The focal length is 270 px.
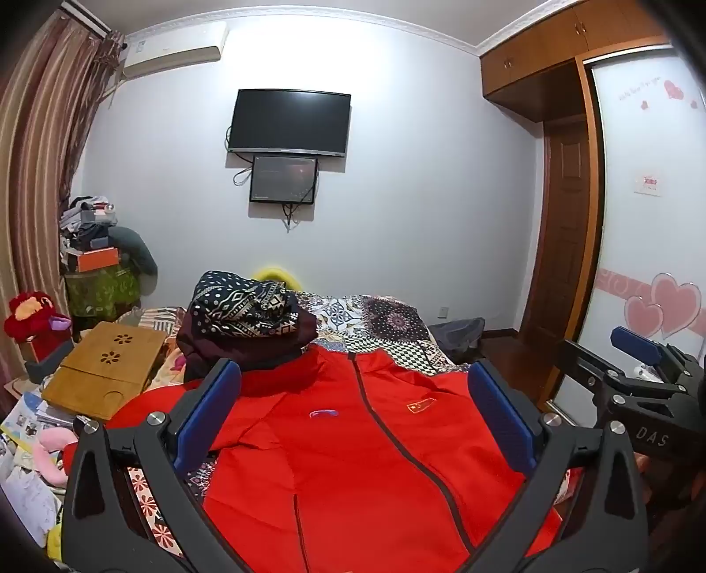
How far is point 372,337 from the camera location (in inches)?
34.36

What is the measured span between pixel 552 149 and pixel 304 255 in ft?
7.098

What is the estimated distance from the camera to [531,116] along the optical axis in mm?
1572

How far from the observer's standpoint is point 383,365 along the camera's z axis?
0.651 meters

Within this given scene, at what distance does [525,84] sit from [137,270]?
2.851m

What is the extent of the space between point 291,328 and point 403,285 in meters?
1.449

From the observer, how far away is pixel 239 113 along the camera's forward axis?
1.278 metres

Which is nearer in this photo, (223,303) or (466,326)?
(223,303)

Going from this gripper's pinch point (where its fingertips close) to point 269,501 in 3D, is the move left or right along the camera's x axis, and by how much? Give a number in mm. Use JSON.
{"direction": "left", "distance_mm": 102}

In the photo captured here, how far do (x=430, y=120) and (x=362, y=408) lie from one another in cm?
180.7

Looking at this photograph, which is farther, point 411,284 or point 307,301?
point 411,284

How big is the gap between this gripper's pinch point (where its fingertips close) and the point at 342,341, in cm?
67.2

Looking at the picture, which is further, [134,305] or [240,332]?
[134,305]

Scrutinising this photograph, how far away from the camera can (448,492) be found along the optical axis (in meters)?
0.240

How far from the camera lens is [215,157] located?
4.512 feet

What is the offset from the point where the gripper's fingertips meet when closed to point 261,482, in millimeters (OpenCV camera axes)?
(-121, 227, 140)

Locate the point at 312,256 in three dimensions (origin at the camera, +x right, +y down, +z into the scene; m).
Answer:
(-0.256, -0.171, 1.676)

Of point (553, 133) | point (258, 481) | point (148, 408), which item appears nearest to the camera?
point (258, 481)

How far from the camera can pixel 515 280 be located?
2.047m

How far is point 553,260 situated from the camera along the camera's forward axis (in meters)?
1.714

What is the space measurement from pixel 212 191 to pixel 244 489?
161.5 cm

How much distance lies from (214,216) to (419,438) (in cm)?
160.3

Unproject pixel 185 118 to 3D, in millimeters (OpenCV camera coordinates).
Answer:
(-1080, -1061, 1242)

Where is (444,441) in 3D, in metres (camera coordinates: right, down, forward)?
(0.142, 0.247, 0.355)

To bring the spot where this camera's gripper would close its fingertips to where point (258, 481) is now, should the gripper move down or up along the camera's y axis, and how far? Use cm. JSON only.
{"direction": "down", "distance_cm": 22.7}

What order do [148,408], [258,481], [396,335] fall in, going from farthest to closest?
[396,335], [148,408], [258,481]

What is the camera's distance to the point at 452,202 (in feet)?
5.740
